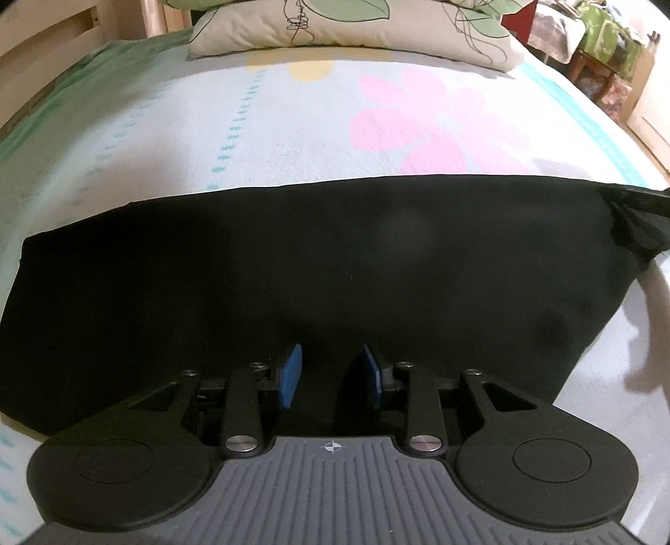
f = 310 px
Query: Which of these is closer to the viewer: the flowered bed sheet near <292, 125> or the point at <446, 209>?
A: the flowered bed sheet near <292, 125>
B: the point at <446, 209>
Result: B
Query: I need the actual distance from the flowered bed sheet near <292, 125> to the point at <563, 387>, not the on-screen one.
A: 32.0 cm
B: 49.2 cm
Result: A
Query: How far back from the lens is the point at <146, 268>?
A: 16.8 cm
B: 78.1 cm
C: 36.2 cm
Result: A
Query: What's nearer the camera in this picture, the point at <332, 31> or the point at <514, 309>?
A: the point at <332, 31>
B: the point at <514, 309>
Result: B
Query: Tell me if the point at <563, 387> is beyond 7 cm from the camera.
A: Yes
B: No
Result: A
